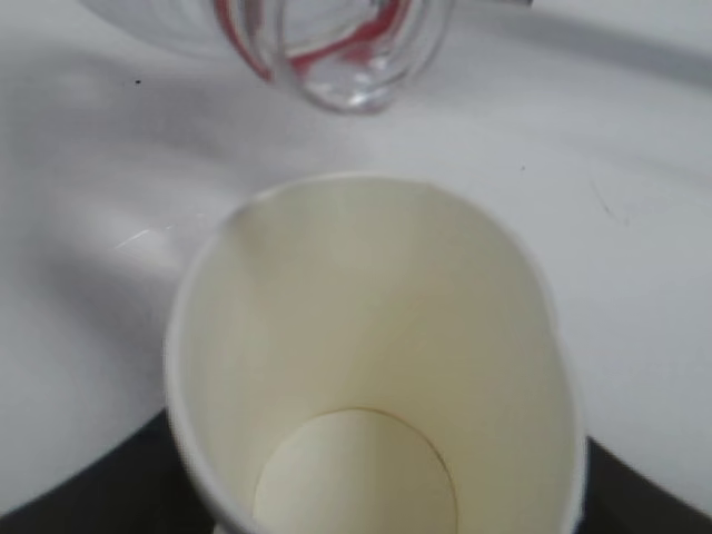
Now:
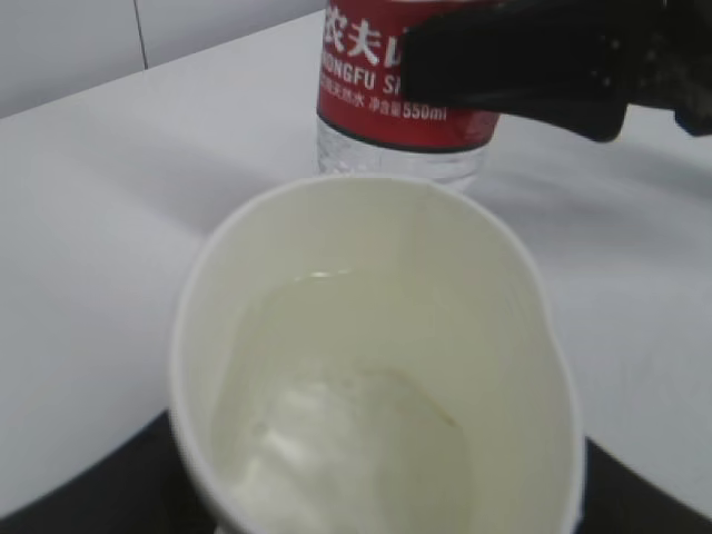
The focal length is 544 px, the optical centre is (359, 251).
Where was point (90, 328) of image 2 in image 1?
out of view
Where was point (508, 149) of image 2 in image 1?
out of view
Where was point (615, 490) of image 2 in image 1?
on the gripper
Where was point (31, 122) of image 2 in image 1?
out of view
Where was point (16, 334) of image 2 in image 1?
out of view
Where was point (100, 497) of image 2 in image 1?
on the gripper
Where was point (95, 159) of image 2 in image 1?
out of view
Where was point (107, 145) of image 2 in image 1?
out of view
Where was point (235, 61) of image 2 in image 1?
out of view
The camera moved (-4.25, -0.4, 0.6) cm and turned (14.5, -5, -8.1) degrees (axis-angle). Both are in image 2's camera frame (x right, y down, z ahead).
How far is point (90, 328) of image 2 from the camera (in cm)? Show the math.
Match in image 1: out of view, so can't triangulate
Depth by eye ≈ 21.1 cm
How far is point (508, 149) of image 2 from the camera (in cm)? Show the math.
Match in image 1: out of view, so can't triangulate
Depth by eye ≈ 38.5 cm
